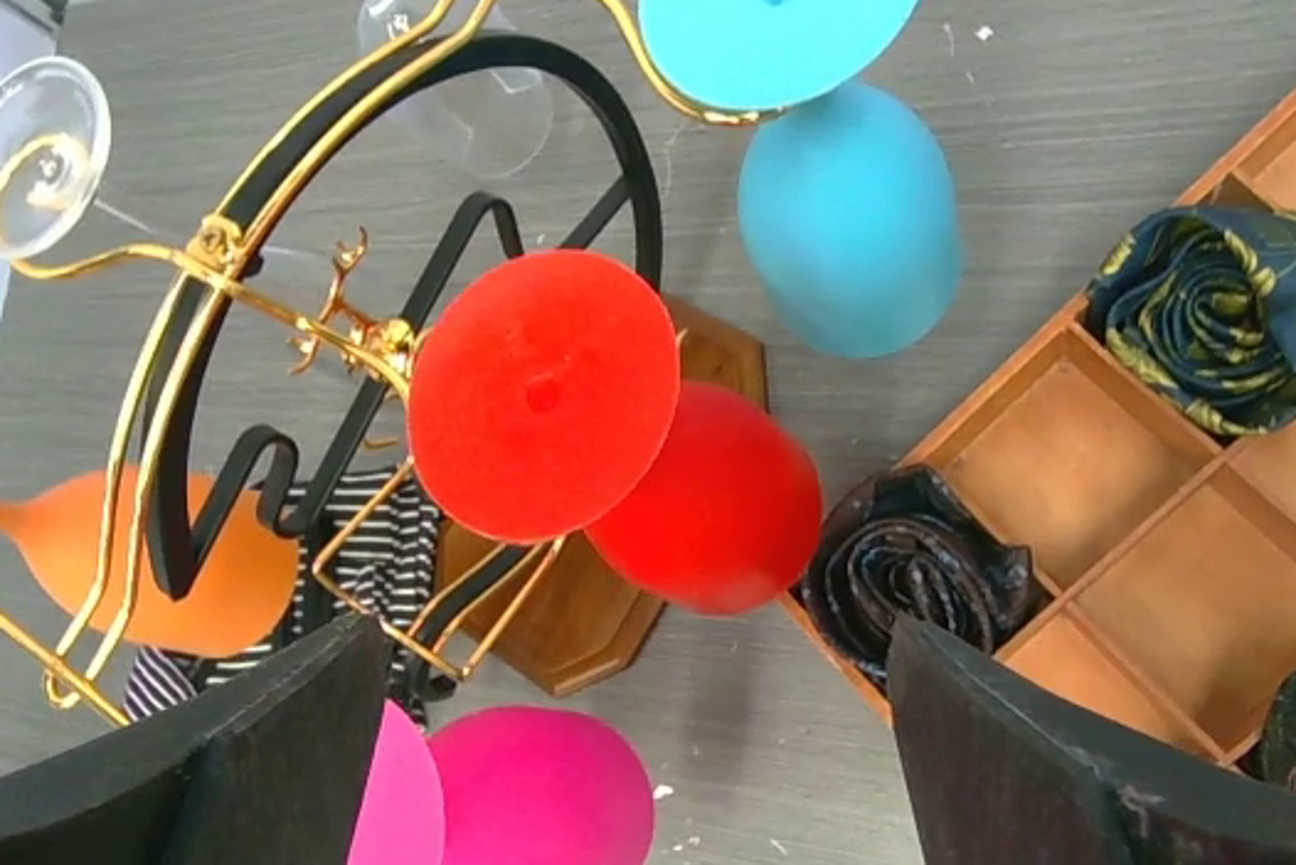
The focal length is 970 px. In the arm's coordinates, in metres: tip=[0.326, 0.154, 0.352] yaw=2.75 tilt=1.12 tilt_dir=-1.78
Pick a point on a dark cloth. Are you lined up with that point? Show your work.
Dark cloth: at (1233, 306)
Spot straight below the gripper: (900, 696)
Gap right in the image ~ 0.150 m
Gap up in the image ~ 0.155 m
Image right, in the arm's axes = (cos(yaw), sin(yaw)) = (cos(2.75), sin(2.75)) = (-0.924, 0.382)
Image up, in the arm's axes = (-sin(yaw), cos(yaw)) = (-0.382, -0.924)
Move = gap right * image right + gap up * image up = 0.150 * (-0.924, 0.382) + 0.155 * (-0.382, -0.924) = (-0.198, -0.086) m
Target = tip + move = (0.326, 0.154) + (-0.198, -0.086) = (0.128, 0.068) m
Distance to move = sqrt((-0.198)**2 + (-0.086)**2) = 0.216 m
Lined up (within 0.02 m)? 0.216 >= 0.02, so no
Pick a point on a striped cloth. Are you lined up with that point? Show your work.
Striped cloth: at (383, 565)
Spot straight below the gripper: (900, 696)
Gap right in the image ~ -0.285 m
Gap up in the image ~ 0.078 m
Image right, in the arm's axes = (cos(yaw), sin(yaw)) = (cos(2.75), sin(2.75)) = (-0.924, 0.382)
Image up, in the arm's axes = (-sin(yaw), cos(yaw)) = (-0.382, -0.924)
Move = gap right * image right + gap up * image up = -0.285 * (-0.924, 0.382) + 0.078 * (-0.382, -0.924) = (0.234, -0.181) m
Target = tip + move = (0.326, 0.154) + (0.234, -0.181) = (0.560, -0.027) m
Distance to move = sqrt(0.234**2 + (-0.181)**2) = 0.296 m
Lined up (within 0.02 m)? 0.296 >= 0.02, so no
